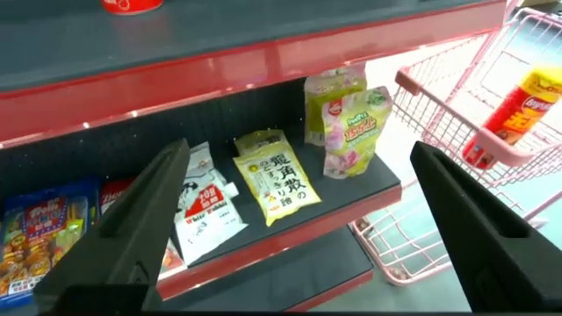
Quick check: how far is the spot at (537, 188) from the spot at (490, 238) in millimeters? 1747 millimeters
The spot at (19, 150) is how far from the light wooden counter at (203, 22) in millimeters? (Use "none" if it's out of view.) none
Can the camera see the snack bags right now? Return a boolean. True
